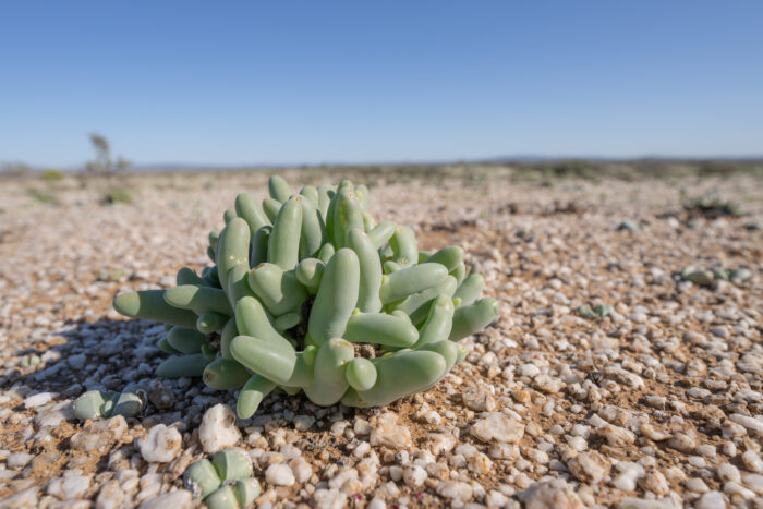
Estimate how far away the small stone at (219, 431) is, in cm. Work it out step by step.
Edge pixels: (210, 407), (224, 449)
True size ≈ 1.9 cm
Size in pixels = √((224 - 210)² + (449 - 407)²) = 44 px
Focal length ≈ 470 px
Distance from the camera = focal length × true size / size in pixels = 470 × 1.9 / 44 = 20.3 cm
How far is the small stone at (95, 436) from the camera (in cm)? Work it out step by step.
Edge pixels: (70, 440), (127, 429)
True size ≈ 2.5 cm
Size in pixels = √((127 - 70)² + (440 - 429)²) = 58 px
Distance from the camera = focal length × true size / size in pixels = 470 × 2.5 / 58 = 20.3 cm
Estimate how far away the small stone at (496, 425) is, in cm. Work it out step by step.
Edge pixels: (470, 428), (524, 428)
True size ≈ 2.4 cm
Size in pixels = 524 - 470 = 54 px
Distance from the camera = focal length × true size / size in pixels = 470 × 2.4 / 54 = 20.9 cm
